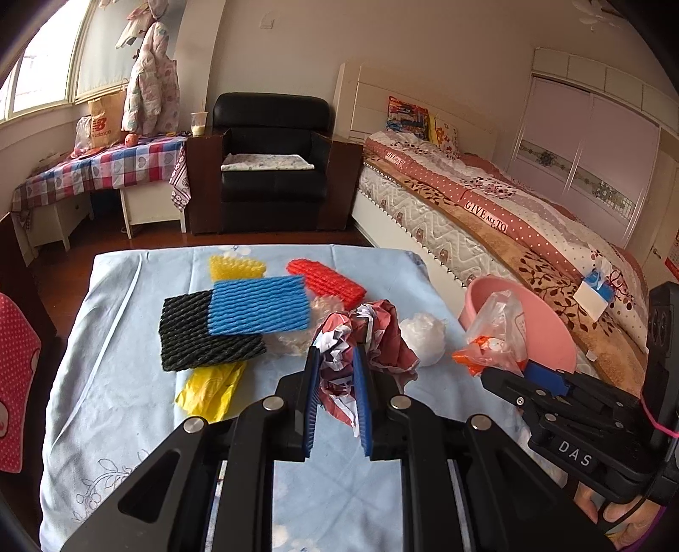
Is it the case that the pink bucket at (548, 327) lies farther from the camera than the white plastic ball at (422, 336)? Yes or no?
Yes
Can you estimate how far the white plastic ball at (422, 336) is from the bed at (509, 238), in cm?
64.5 cm
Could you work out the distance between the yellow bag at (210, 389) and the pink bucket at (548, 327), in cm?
52.2 cm
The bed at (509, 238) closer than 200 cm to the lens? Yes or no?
Yes
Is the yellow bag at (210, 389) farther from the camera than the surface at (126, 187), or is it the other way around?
The surface at (126, 187)
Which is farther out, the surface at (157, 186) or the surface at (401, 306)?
The surface at (157, 186)
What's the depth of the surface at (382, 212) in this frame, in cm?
124.4 cm
